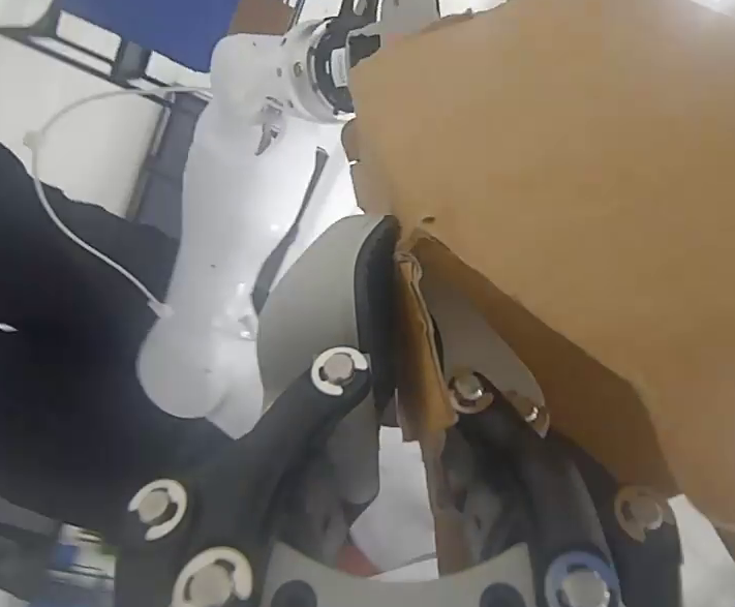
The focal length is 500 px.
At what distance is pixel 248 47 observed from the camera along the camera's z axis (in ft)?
1.280

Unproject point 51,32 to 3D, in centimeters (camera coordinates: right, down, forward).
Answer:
(-120.0, -101.8, 181.0)

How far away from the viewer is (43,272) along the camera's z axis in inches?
25.34

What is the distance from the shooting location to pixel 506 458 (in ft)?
0.270

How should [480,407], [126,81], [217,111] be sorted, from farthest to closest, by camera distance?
[126,81] → [217,111] → [480,407]

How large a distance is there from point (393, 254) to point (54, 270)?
2.184 ft

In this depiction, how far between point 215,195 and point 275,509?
0.417 metres

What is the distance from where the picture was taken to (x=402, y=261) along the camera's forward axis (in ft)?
0.381

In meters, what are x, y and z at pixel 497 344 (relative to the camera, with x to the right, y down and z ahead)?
(0.027, 0.008, 0.100)

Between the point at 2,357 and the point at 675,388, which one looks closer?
the point at 675,388

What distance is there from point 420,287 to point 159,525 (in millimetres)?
67

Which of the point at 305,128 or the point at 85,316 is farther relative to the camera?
the point at 85,316

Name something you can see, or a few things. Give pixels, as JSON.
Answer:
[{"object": "carton", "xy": [648, 237]}]

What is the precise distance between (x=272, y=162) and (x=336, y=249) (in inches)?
13.64

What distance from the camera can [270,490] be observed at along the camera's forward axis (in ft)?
0.244

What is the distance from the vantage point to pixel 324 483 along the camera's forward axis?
8.8 centimetres

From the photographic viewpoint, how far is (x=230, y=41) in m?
0.397

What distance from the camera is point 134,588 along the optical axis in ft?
0.219
